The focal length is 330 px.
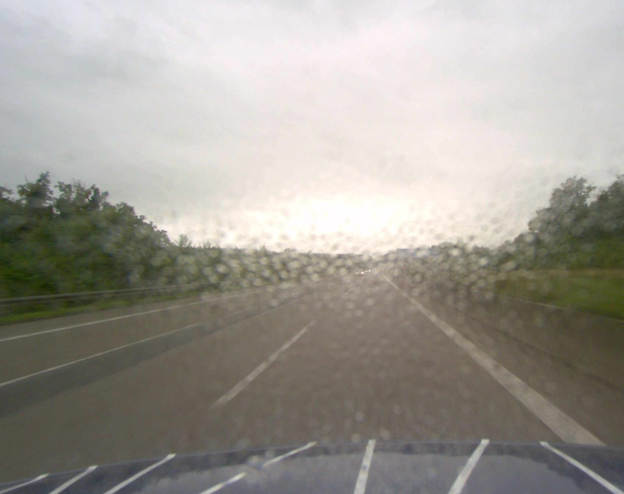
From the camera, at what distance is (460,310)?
411 inches

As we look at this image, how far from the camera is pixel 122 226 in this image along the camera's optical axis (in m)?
24.5

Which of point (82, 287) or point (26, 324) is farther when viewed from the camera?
point (82, 287)

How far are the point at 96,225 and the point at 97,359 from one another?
20.2 m

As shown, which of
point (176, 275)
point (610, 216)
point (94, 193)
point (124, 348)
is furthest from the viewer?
point (94, 193)

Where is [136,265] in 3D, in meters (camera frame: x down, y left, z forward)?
(1.37, 10.94, 24.10)

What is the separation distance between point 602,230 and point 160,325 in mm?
69059

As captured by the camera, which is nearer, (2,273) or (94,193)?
(2,273)

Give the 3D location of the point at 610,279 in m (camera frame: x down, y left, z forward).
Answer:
(3.31, -31.27, 29.70)

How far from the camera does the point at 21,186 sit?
233 ft

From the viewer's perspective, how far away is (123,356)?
300 inches

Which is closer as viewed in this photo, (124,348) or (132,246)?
(124,348)

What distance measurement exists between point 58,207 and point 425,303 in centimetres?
7399

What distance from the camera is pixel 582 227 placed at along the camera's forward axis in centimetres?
5573

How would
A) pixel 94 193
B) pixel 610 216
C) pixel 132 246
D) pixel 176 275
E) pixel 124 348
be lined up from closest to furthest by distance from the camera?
1. pixel 124 348
2. pixel 132 246
3. pixel 176 275
4. pixel 610 216
5. pixel 94 193

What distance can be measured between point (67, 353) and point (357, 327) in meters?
6.65

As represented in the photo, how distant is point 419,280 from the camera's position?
72.6 feet

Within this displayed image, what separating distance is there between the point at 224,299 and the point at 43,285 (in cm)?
838

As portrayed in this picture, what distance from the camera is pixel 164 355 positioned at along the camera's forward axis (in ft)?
24.6

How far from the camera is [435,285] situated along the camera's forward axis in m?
16.0

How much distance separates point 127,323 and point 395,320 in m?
9.46

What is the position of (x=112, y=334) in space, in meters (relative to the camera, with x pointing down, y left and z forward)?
(2.52, 5.42, 10.44)

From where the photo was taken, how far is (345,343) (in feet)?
24.3
